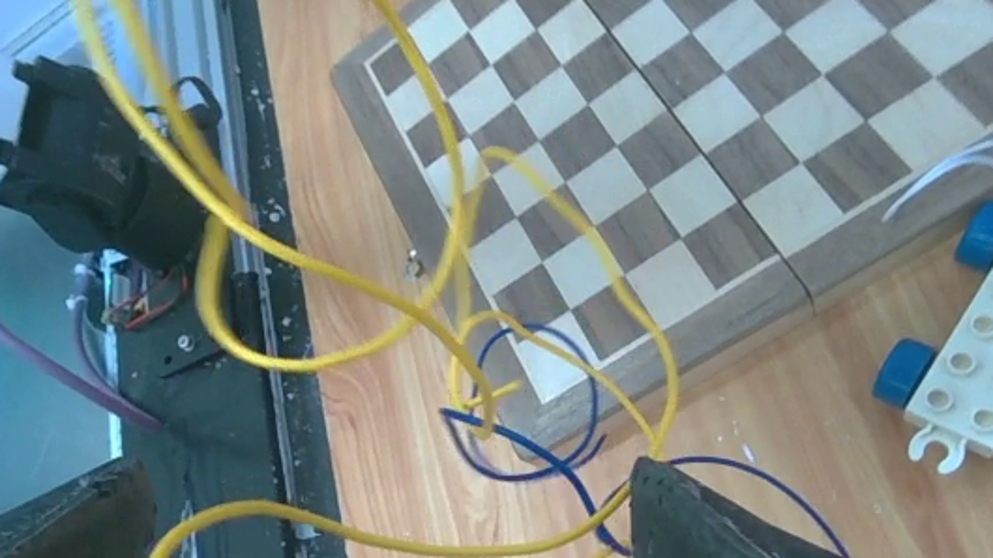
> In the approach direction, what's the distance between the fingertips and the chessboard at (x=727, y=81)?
approximately 0.266 metres
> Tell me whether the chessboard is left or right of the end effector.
right
